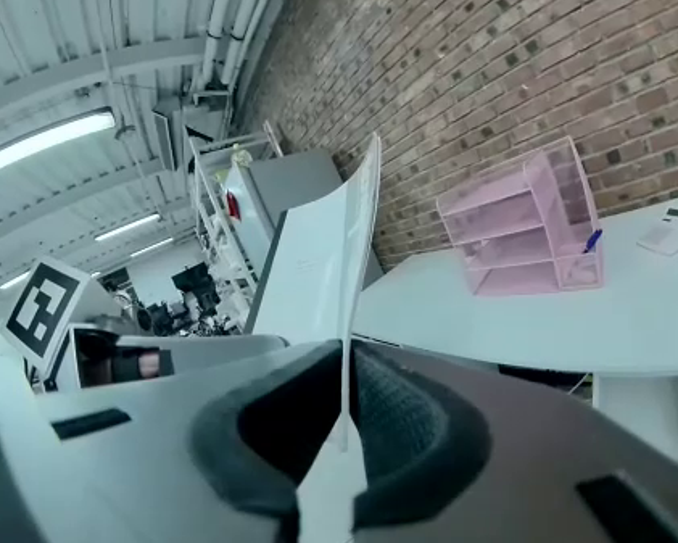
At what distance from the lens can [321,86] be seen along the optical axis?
1.099 m

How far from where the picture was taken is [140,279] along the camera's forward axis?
12.539 feet

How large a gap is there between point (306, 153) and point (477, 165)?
82.8 cm

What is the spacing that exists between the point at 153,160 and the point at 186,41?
1.935 meters

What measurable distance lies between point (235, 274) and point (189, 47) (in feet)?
6.035

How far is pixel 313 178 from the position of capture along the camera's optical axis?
1167mm

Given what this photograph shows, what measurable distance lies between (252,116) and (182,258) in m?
3.324

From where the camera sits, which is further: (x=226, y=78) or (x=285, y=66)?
(x=226, y=78)

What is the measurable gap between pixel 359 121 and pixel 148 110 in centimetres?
223.7

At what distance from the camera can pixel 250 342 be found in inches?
5.76

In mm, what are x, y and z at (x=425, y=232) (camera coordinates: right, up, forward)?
(414, 176, 1100)

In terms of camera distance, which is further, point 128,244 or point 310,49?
point 128,244

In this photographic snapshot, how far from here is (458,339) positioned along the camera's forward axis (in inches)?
20.38

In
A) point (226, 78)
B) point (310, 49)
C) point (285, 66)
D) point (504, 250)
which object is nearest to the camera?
point (504, 250)

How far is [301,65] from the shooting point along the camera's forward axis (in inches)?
43.94

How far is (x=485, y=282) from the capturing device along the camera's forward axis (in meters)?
0.615

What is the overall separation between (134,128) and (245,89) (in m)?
1.041

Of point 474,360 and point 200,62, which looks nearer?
point 474,360

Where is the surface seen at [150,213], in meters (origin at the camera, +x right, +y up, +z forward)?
(-3.290, 0.874, 3.548)

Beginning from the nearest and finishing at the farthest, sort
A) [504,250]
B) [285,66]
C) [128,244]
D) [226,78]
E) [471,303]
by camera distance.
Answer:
[504,250] < [471,303] < [285,66] < [226,78] < [128,244]

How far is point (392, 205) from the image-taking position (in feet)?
3.846

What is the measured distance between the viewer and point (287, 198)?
109.0 cm

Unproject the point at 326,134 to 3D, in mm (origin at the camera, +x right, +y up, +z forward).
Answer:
(-81, 797, 1271)
